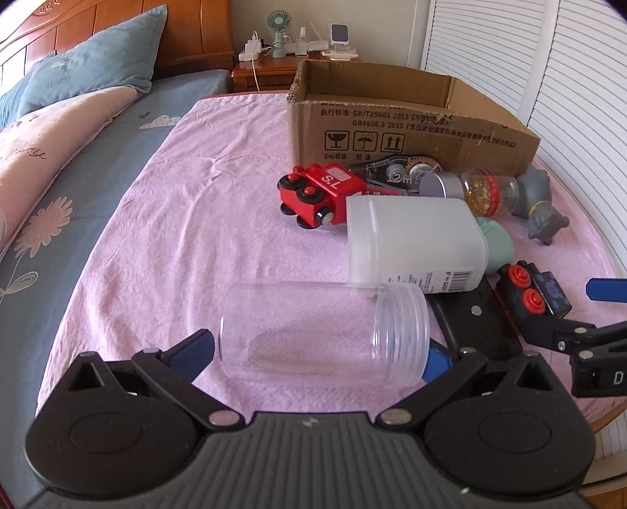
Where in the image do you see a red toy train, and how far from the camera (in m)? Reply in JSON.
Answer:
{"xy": [318, 192], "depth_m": 0.193}

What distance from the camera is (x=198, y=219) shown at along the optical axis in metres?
0.229

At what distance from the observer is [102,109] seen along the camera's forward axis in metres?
0.550

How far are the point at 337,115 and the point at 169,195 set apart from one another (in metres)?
0.169

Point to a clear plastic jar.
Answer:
(323, 333)

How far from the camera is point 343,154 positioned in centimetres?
23.7

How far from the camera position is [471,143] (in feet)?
0.721

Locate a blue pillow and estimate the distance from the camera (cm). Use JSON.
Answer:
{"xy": [98, 67], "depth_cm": 60.7}

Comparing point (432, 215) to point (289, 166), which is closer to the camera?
point (432, 215)

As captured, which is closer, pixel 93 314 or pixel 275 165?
pixel 93 314

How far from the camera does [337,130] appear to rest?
8.61 inches

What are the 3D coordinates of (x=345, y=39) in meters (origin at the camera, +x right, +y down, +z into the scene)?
(0.132, -0.830, 0.849)

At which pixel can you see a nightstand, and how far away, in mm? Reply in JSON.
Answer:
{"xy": [267, 73], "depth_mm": 792}

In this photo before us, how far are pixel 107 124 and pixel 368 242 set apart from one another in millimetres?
817

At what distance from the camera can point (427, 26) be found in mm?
903

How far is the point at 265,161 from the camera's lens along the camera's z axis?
0.285m

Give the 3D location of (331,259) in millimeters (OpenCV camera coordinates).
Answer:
(15, -3, 203)

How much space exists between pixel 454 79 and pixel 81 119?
796mm

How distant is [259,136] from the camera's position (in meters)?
0.323

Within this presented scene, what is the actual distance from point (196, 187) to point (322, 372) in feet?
0.712

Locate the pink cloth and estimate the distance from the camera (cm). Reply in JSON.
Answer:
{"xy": [196, 219], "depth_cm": 22.8}

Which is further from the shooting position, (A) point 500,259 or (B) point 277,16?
(B) point 277,16

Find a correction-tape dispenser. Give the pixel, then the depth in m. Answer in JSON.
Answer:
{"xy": [400, 170], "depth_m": 0.236}
